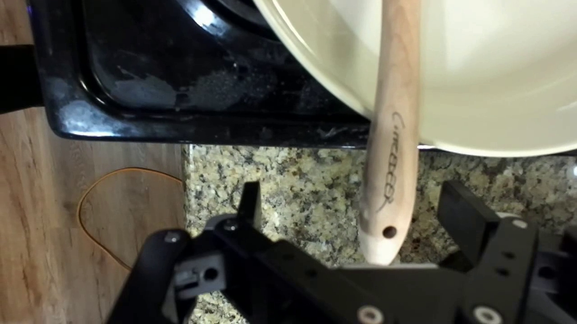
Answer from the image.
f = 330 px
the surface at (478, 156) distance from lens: 11.5 inches
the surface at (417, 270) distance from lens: 3.8 inches
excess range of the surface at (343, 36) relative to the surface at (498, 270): 3.6 inches
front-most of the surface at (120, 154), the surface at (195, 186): the surface at (195, 186)
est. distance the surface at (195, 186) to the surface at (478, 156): 9.8 inches
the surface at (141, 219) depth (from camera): 48.9 inches
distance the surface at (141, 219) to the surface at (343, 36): 49.1 inches
